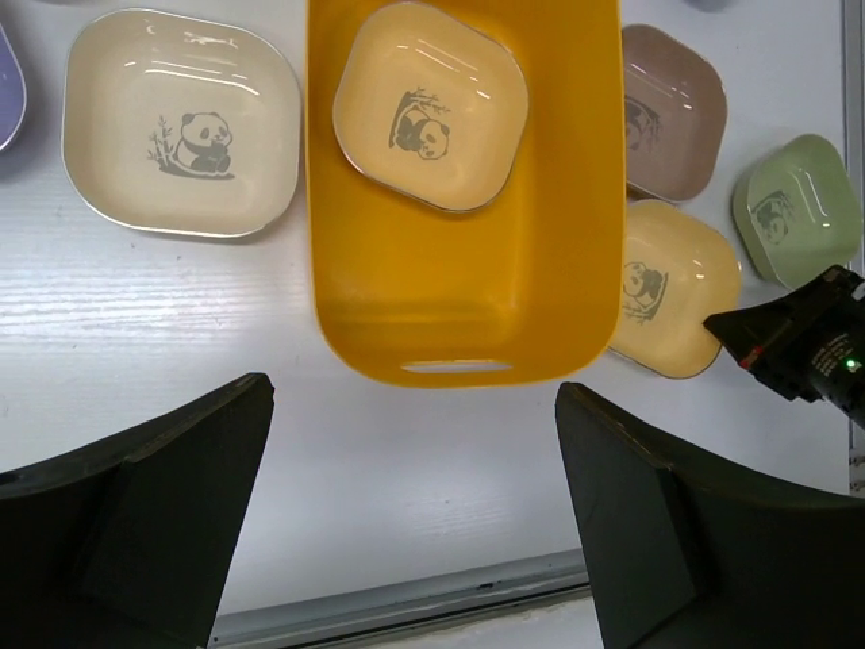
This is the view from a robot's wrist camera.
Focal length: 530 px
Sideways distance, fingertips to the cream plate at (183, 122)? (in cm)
left: 17.3
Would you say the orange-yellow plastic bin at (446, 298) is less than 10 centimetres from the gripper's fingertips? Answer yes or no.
No.
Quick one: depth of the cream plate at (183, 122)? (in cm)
37.4
